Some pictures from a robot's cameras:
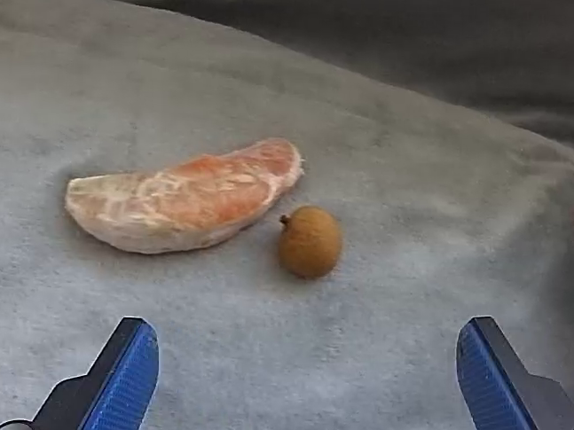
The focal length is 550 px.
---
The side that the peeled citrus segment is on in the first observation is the left.
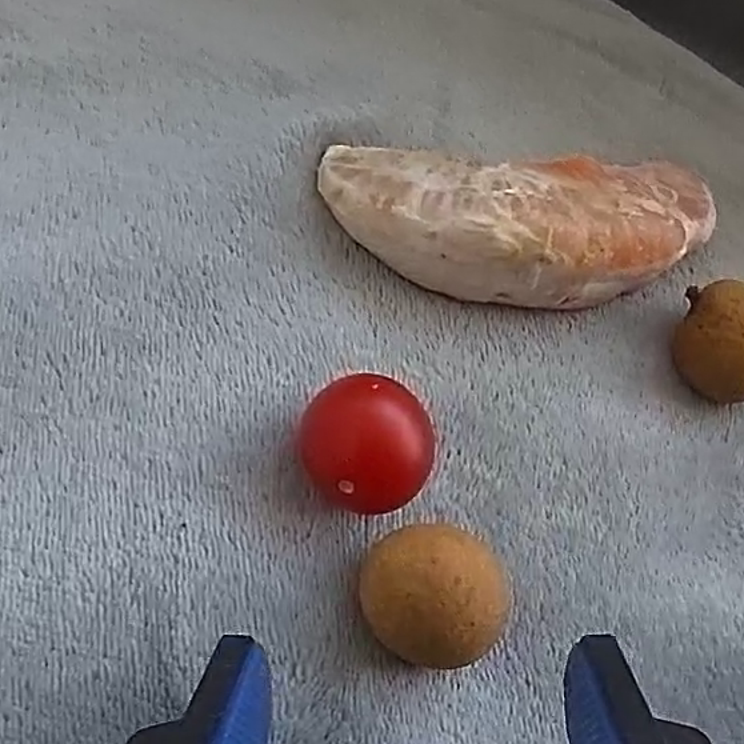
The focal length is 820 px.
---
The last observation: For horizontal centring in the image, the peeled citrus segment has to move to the left.
